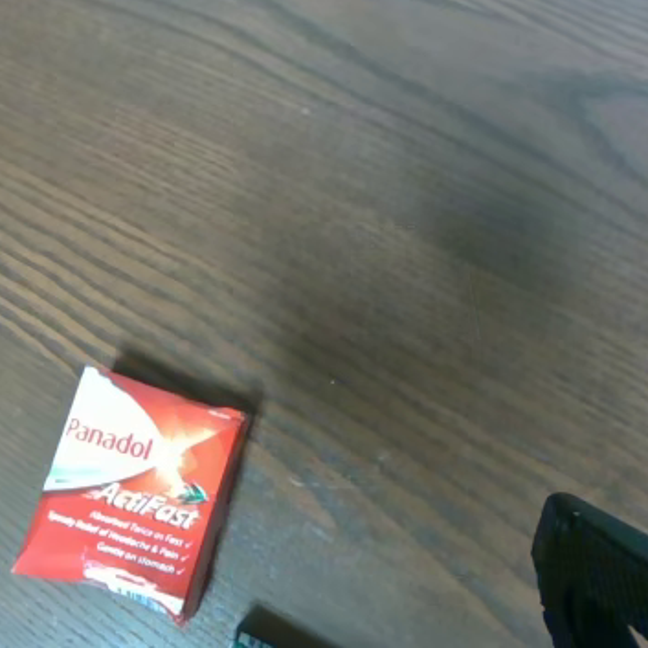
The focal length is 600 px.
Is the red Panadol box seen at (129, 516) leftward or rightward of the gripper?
Left.
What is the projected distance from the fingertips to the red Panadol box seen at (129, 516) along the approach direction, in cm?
Approx. 10.0 cm.
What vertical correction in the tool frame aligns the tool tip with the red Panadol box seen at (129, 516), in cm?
9.6 cm down.
